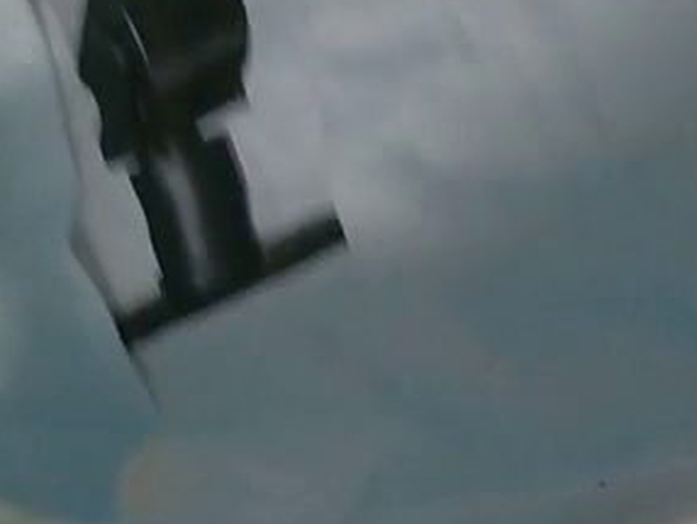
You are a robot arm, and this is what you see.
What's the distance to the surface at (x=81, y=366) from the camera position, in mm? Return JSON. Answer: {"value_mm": 304}
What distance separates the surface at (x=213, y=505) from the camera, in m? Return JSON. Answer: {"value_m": 0.269}
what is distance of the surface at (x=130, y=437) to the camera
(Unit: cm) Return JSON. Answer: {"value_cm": 29.7}
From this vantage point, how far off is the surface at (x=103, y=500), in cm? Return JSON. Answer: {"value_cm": 29.8}
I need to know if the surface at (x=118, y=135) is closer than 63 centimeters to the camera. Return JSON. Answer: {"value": true}
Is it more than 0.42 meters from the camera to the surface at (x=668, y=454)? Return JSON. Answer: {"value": false}
